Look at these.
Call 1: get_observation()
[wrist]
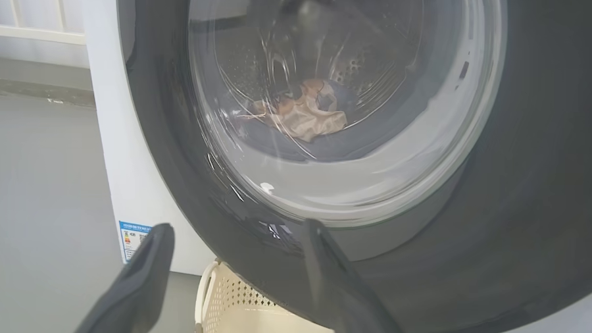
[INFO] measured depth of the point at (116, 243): 0.657 meters
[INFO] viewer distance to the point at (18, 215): 0.662 meters
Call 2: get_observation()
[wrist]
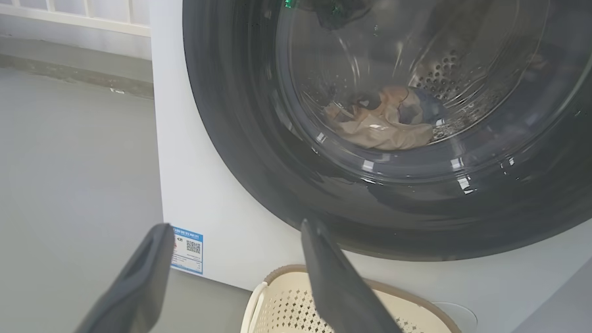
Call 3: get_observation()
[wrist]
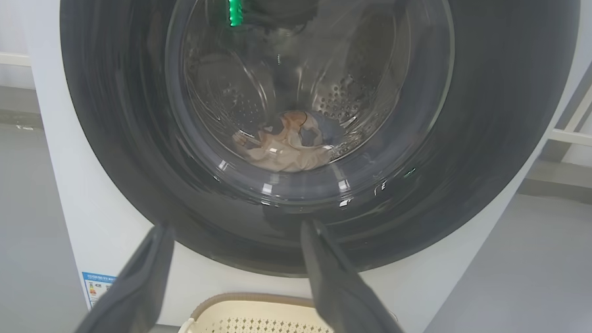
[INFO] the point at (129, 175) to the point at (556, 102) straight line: 0.446 meters
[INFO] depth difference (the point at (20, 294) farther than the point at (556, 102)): 0.191 meters
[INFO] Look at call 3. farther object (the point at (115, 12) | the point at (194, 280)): the point at (194, 280)
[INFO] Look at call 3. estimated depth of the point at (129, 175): 0.356 meters
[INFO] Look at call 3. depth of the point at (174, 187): 0.372 meters
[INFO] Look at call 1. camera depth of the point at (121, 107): 0.435 meters
